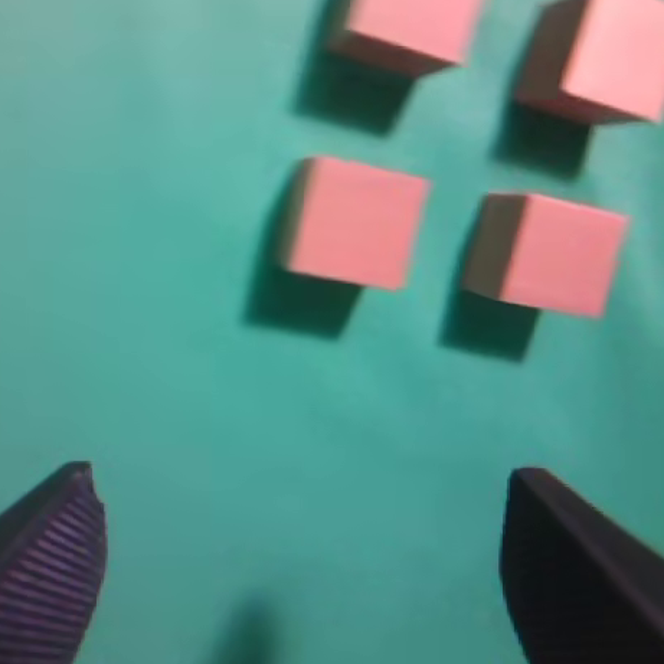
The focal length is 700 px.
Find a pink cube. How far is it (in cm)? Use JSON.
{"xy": [545, 251], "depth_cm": 18.9}
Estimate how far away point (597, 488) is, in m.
0.23
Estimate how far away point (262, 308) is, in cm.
20.6
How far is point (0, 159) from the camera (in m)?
0.19
